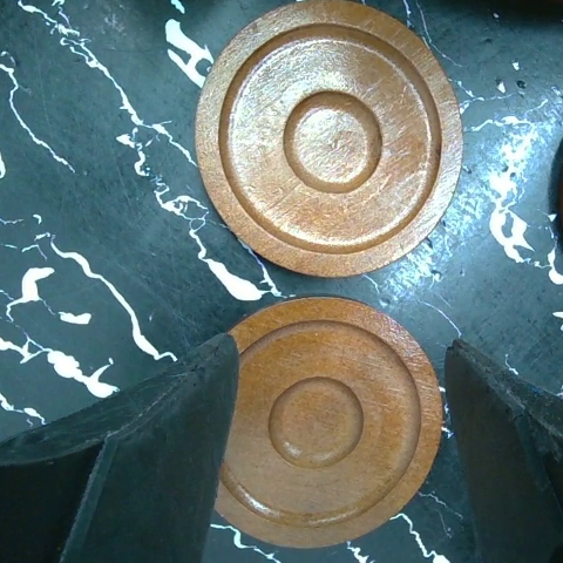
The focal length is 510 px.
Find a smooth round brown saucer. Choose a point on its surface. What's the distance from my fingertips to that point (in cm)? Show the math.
Where the fingertips would meet: pixel (339, 347), depth ≈ 14.9 cm
Smooth round brown saucer: pixel (330, 141), depth ≈ 20.9 cm
Forward = object depth - fingertip depth = 20.9 - 14.9 = 6.0 cm
Right of the fingertips ≈ -0.5 cm
Down from the fingertips ≈ -7.8 cm
Straight-line distance = √(forward² + right² + down²) = √(6.0² + (-0.5)² + (-7.8)²) = 9.9 cm
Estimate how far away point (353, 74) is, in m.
0.204
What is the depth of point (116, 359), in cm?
20.6
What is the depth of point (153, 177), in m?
0.201
